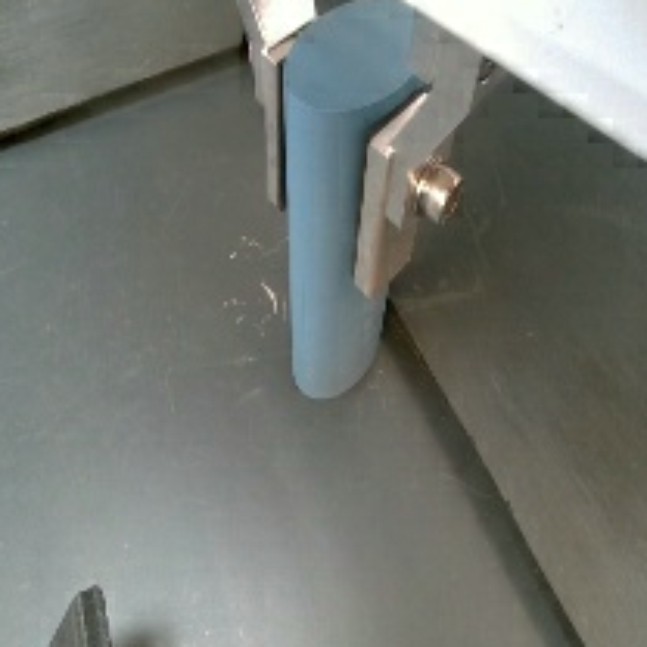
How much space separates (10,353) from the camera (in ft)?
0.641

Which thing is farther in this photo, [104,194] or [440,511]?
[104,194]

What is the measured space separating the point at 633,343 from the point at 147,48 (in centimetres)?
25.3

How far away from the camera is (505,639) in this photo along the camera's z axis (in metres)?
0.153

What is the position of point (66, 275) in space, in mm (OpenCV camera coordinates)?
(-116, -16, 214)

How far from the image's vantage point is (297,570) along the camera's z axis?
16.0 centimetres

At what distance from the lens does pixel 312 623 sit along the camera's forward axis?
153mm

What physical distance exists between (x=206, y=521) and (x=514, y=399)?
10.8cm

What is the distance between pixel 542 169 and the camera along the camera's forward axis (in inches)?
6.54

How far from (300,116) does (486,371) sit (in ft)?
0.308

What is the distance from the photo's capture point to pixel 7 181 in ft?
0.788

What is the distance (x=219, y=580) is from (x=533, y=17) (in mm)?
146

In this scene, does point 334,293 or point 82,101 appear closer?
point 334,293

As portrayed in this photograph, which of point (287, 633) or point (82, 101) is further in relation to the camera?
point (82, 101)

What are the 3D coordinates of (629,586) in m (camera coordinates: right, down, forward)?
(0.085, 0.055, 0.137)

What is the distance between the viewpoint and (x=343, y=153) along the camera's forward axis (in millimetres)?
121

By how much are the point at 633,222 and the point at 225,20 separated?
22.5 centimetres

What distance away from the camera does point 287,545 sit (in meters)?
0.164

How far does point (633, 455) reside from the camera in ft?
0.461

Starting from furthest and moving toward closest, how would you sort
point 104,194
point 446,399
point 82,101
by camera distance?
point 82,101
point 104,194
point 446,399

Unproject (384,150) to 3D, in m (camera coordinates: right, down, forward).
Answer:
(0.014, -0.030, 0.112)

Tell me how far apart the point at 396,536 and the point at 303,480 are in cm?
3.5

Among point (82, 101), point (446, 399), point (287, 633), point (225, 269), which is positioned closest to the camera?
point (287, 633)
